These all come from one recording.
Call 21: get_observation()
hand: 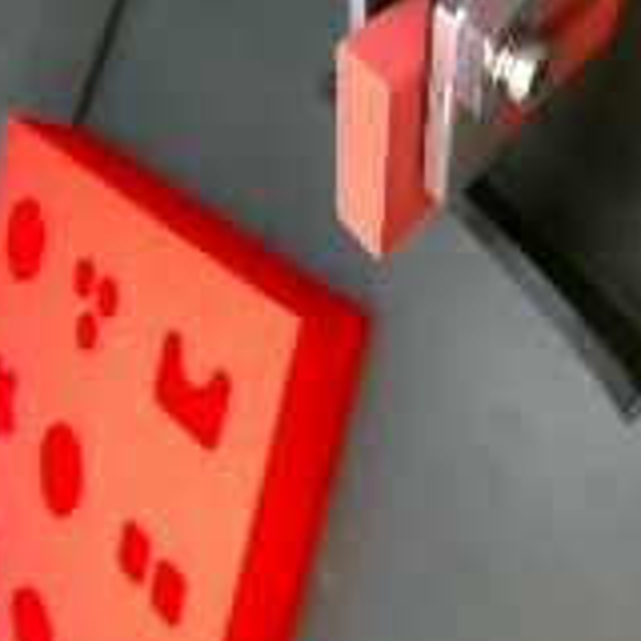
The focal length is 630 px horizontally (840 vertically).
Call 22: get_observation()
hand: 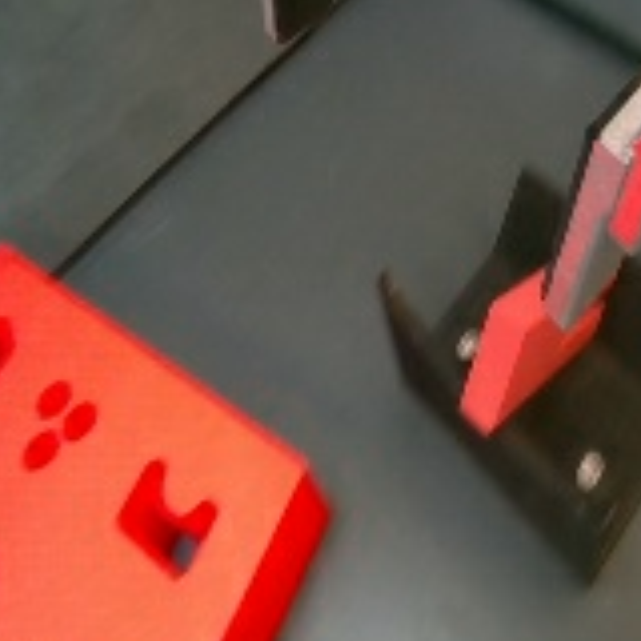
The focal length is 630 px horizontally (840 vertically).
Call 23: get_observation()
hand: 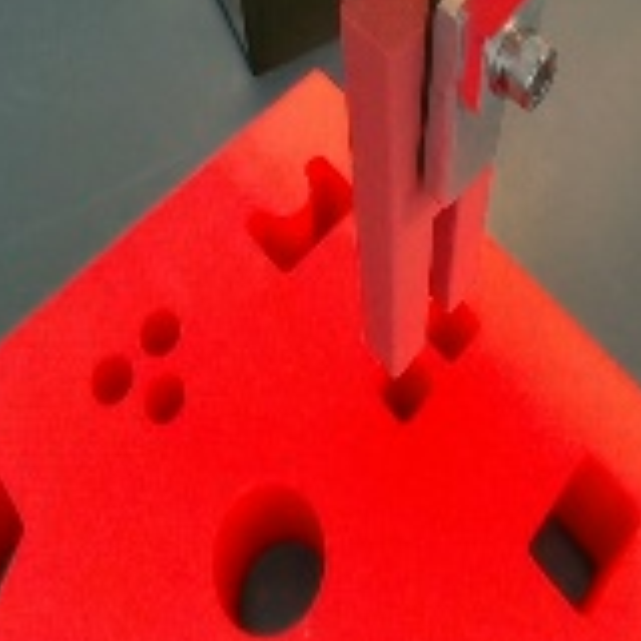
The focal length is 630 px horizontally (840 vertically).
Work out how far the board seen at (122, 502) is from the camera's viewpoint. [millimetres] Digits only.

213

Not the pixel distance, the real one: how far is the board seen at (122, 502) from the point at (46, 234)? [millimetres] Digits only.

148

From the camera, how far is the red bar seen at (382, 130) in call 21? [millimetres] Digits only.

119

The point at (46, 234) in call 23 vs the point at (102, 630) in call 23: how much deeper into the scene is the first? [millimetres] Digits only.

121

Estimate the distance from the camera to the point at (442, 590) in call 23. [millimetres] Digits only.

196

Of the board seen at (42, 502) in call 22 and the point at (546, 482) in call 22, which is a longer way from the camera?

board seen at (42, 502) in call 22

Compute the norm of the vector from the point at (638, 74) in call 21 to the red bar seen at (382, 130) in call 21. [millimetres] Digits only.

133

